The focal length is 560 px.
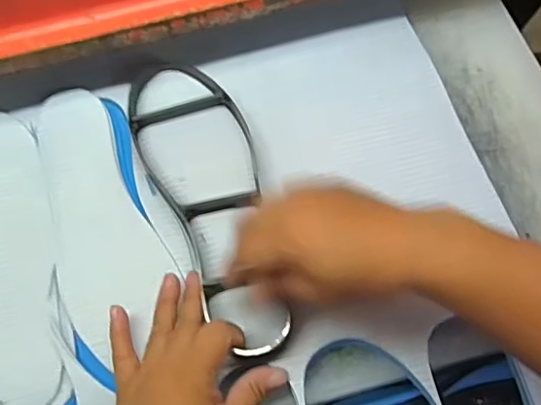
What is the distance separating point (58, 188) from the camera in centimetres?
47.5

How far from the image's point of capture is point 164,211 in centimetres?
46.6

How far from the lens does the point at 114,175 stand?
0.479 metres

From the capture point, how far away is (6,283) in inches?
17.33

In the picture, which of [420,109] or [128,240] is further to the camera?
[420,109]

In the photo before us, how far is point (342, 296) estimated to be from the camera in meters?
0.344

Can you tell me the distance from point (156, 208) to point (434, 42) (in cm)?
31.1

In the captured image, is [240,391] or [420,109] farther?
[420,109]

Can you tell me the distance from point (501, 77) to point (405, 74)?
0.311 ft

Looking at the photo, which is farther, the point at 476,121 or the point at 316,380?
the point at 476,121

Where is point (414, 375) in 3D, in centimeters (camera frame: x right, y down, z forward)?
(10.4, 12.4, 40.4)

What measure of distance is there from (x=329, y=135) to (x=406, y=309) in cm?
19.0

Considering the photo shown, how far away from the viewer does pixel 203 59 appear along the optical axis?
0.535 m

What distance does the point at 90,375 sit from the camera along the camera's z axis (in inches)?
16.17

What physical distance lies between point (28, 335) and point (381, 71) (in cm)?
37.7

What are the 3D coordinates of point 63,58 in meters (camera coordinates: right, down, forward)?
(-0.172, -0.120, 0.467)

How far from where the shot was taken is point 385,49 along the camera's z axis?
525mm

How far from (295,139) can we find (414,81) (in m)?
0.122

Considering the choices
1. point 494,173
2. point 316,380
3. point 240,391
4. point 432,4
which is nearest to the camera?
point 240,391

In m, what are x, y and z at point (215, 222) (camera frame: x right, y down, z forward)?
(-0.045, 0.016, 0.456)

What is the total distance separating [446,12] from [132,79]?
0.311 m

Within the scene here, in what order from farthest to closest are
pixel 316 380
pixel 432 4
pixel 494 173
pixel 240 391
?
pixel 432 4 → pixel 494 173 → pixel 316 380 → pixel 240 391

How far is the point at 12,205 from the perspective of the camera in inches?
18.42
